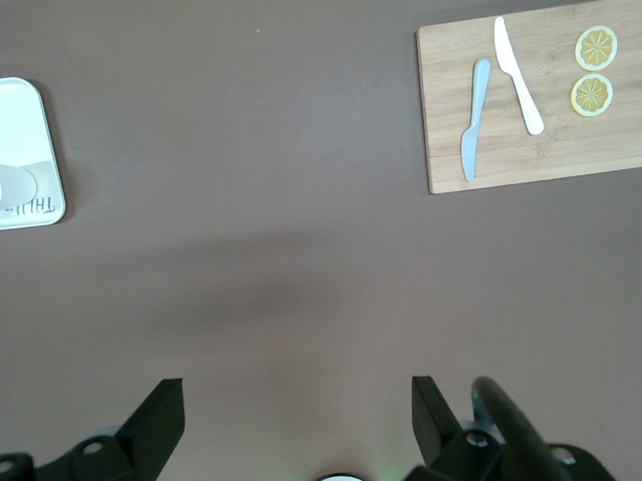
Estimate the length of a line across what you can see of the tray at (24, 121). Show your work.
Actual size ≈ 21.4 cm
Edge pixels: (33, 85), (33, 226)
Size in pixels = 226 - 85 = 141 px
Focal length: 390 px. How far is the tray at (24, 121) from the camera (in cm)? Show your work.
Depth = focal length · actual size / size in pixels = 390 · 21.4 / 141 = 59.2 cm
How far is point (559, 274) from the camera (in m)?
0.614
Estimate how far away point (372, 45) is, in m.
0.558
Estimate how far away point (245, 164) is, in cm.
59.2
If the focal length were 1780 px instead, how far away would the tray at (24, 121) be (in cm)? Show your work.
Depth = focal length · actual size / size in pixels = 1780 · 21.4 / 141 = 270.2 cm
